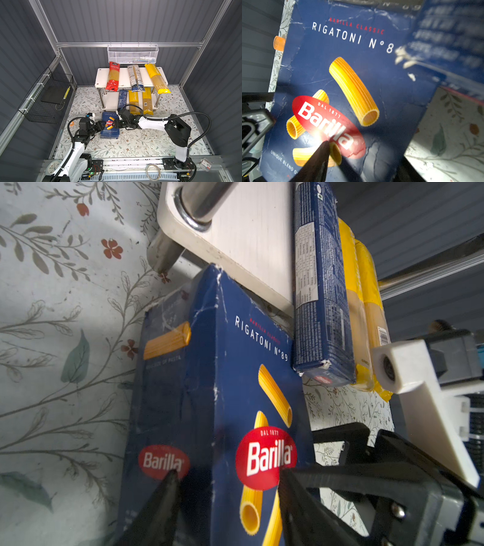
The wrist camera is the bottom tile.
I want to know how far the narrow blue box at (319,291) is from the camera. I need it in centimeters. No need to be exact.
21

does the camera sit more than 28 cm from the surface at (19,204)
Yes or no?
no

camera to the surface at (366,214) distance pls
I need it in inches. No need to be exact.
22

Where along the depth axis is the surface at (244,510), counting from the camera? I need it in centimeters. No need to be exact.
11

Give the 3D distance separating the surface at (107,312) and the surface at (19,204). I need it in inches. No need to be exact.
3

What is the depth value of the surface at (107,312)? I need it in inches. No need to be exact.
6

